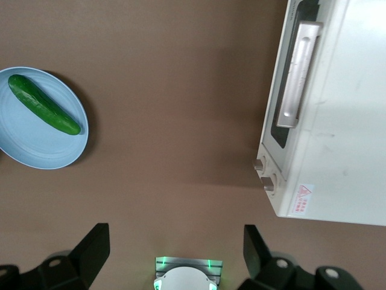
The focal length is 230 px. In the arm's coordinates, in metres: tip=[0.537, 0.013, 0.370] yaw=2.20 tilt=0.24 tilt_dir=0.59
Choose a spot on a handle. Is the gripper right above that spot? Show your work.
Handle: at (298, 75)
Going straight down, the gripper lands at: (192, 108)
Gap right in the image ≈ 0.141 m
Gap up in the image ≈ 0.080 m
Image right, in the arm's axes = (cos(yaw), sin(yaw)) = (cos(2.20), sin(2.20)) = (-0.589, 0.808)
Image up, in the arm's axes = (-sin(yaw), cos(yaw)) = (-0.808, -0.589)
Move = gap right * image right + gap up * image up = 0.141 * (-0.589, 0.808) + 0.080 * (-0.808, -0.589) = (-0.148, 0.067) m
Target = tip + move = (0.537, 0.013) + (-0.148, 0.067) = (0.389, 0.080) m
Length of the move = sqrt((-0.148)^2 + 0.067^2) = 0.162 m
Lined up (within 0.02 m)? 0.162 >= 0.02, so no
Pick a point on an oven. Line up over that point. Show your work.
Oven: at (343, 120)
Going straight down, the gripper lands at: (192, 108)
Gap right in the image ≈ 0.202 m
Gap up in the image ≈ 0.023 m (as if seen from straight overhead; perspective puts the point's pixel below the landing spot)
Image right, in the arm's axes = (cos(yaw), sin(yaw)) = (cos(2.20), sin(2.20)) = (-0.589, 0.808)
Image up, in the arm's axes = (-sin(yaw), cos(yaw)) = (-0.808, -0.589)
Move = gap right * image right + gap up * image up = 0.202 * (-0.589, 0.808) + 0.023 * (-0.808, -0.589) = (-0.138, 0.150) m
Target = tip + move = (0.537, 0.013) + (-0.138, 0.150) = (0.399, 0.163) m
Length of the move = sqrt((-0.138)^2 + 0.150^2) = 0.204 m
Lined up already (within 0.02 m)? 0.204 >= 0.02, so no
